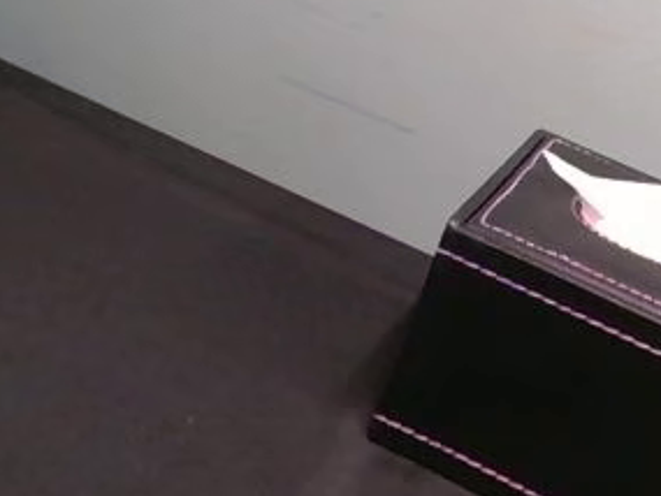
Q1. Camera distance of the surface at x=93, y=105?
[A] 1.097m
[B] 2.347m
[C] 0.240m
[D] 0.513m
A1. [D]

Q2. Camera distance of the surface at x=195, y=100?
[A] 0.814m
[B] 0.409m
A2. [A]

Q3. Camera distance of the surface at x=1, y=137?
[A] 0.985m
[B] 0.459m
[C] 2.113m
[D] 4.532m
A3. [B]

